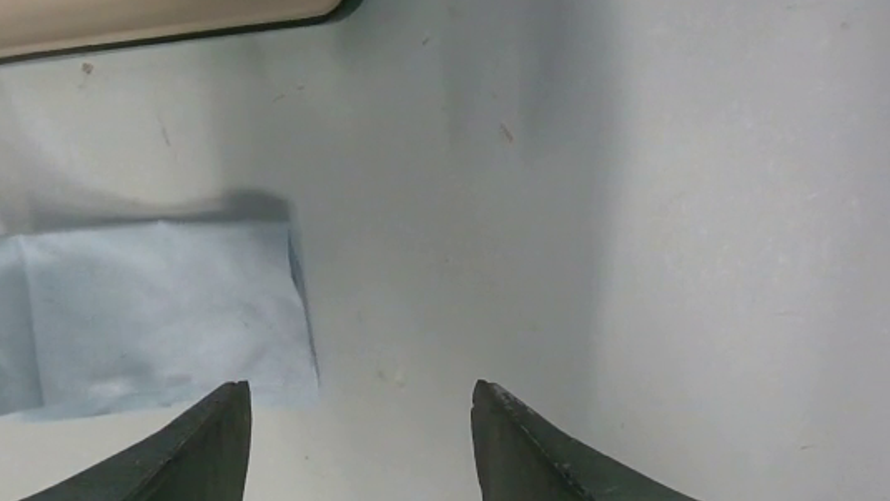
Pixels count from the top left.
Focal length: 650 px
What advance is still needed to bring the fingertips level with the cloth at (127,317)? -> roughly 3.1 inches
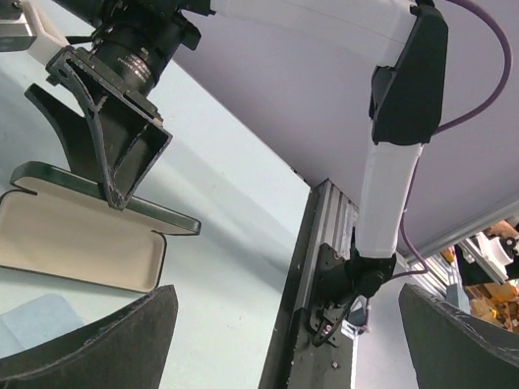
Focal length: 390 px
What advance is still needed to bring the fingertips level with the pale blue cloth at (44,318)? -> roughly 3.3 inches
